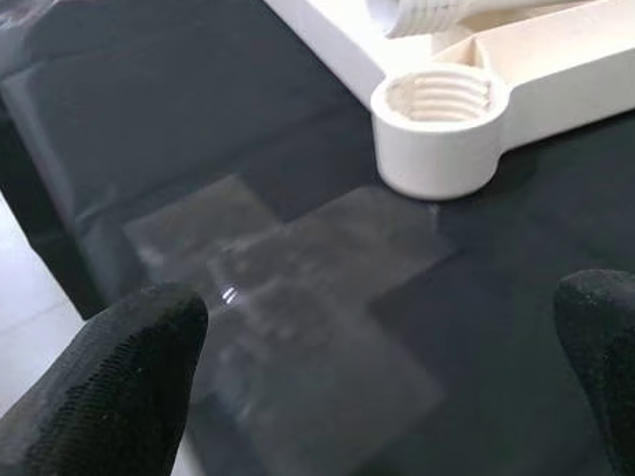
| the point at 418,145 depth value | 21.5 cm |
| the point at 164,66 or the point at 498,156 farther away | the point at 164,66 |
| the threaded socket at 441,127 depth | 20.7 cm |
| measured depth of the point at 148,127 | 30.1 cm |
| true distance the point at 148,127 to the threaded socket at 441,127 | 16.6 cm |
| depth reading for the point at 114,286 | 22.5 cm |
| distance from camera to the point at 248,192 | 24.9 cm |
